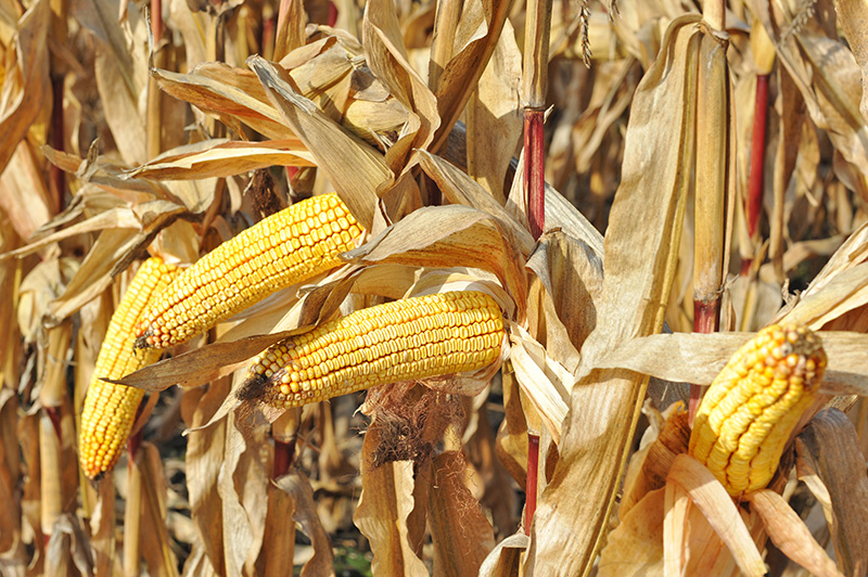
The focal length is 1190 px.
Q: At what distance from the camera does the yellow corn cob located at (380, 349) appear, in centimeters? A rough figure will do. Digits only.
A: 72
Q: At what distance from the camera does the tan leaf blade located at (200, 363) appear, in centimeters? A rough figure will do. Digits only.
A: 75
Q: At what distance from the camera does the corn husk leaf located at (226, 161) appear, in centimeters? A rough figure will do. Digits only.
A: 86
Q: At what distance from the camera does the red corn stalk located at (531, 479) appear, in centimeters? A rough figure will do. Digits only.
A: 81
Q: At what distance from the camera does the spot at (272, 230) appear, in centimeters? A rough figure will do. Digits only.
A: 78
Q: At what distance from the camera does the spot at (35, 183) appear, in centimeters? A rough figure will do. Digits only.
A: 123
